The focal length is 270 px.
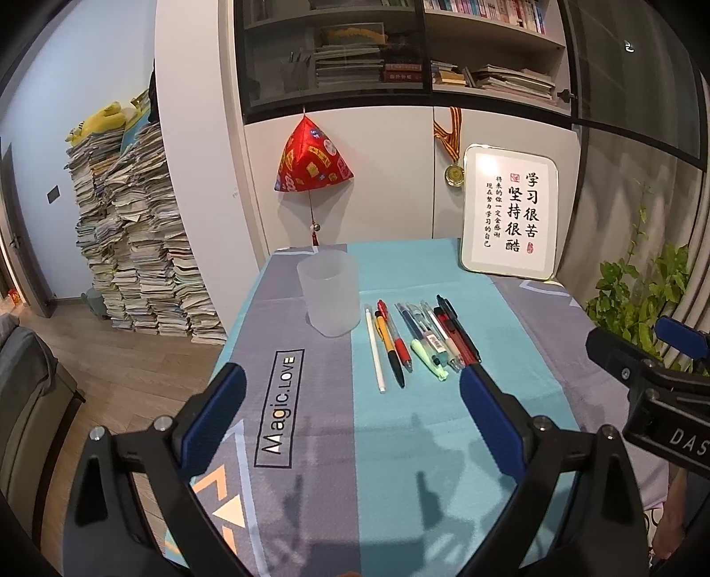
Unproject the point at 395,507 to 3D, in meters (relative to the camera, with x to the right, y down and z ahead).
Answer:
(0.034, 0.190, 0.180)

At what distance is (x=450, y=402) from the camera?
0.882ft

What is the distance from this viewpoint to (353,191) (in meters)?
0.742

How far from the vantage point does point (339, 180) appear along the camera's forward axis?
26.77 inches

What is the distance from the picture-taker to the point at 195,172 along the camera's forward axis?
24.95 inches

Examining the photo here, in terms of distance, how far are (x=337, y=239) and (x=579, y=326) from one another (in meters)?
0.689

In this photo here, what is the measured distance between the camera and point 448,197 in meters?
0.741

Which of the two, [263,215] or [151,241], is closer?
[263,215]

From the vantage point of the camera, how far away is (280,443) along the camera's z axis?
0.239m

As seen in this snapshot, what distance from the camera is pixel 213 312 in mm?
1025

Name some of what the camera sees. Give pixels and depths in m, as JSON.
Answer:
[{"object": "frosted translucent cup", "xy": [329, 296], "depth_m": 0.332}, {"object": "framed calligraphy board", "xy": [510, 213], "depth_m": 0.432}]

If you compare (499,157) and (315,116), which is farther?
(315,116)

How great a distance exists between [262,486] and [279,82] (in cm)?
89.0

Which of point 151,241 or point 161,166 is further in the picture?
point 151,241

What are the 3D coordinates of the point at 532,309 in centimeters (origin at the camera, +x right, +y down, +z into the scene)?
(28.6, 3.1, 37.7)

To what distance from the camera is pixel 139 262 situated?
91.9cm

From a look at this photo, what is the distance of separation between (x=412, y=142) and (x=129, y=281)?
134.3 cm

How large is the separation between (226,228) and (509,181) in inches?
29.47
